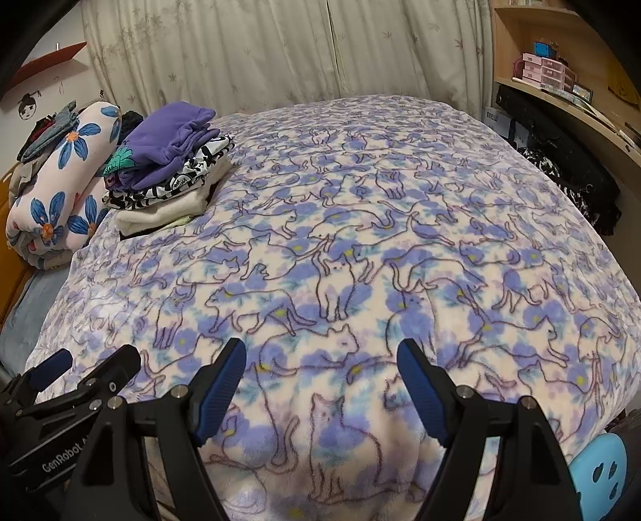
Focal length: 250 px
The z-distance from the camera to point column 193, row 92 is 99.0 centimetres.
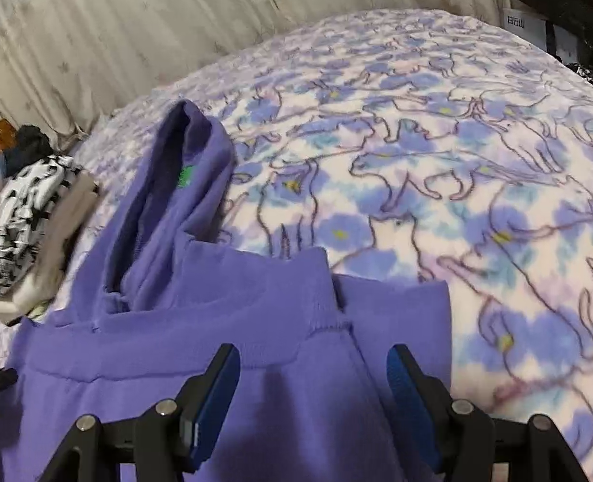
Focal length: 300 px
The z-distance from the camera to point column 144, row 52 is 94.8 centimetres.
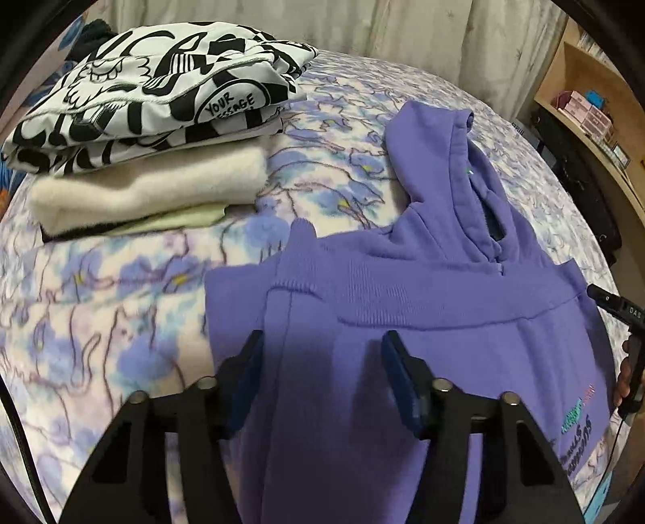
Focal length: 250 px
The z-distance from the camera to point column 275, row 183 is 23.7 centimetres.
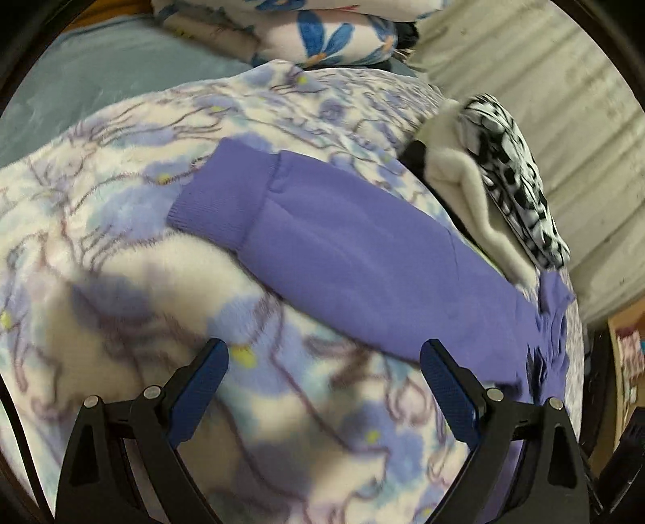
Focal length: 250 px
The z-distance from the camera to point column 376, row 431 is 12.4 centimetres.
